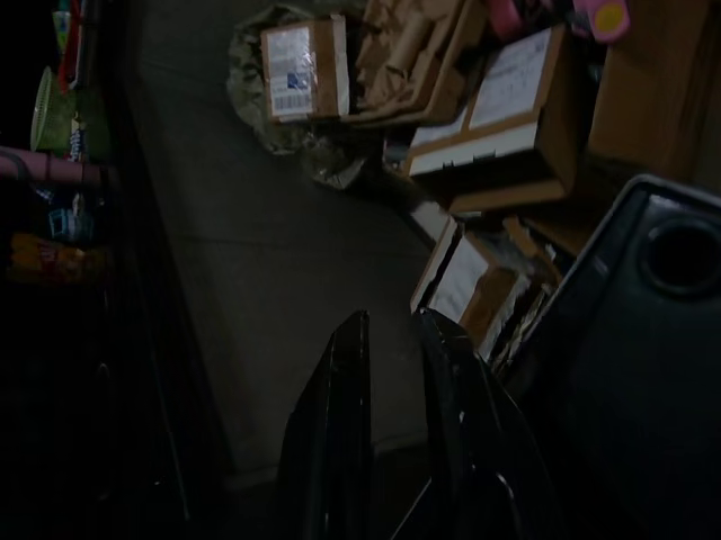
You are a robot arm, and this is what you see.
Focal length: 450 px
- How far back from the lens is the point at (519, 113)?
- 564 millimetres
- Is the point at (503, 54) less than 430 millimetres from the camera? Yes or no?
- no
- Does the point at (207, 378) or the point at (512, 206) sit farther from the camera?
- the point at (512, 206)
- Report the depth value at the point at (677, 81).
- 601 millimetres
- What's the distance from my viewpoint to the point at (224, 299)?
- 581 millimetres
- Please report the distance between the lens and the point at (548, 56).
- 536 millimetres
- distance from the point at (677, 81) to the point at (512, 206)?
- 272 millimetres
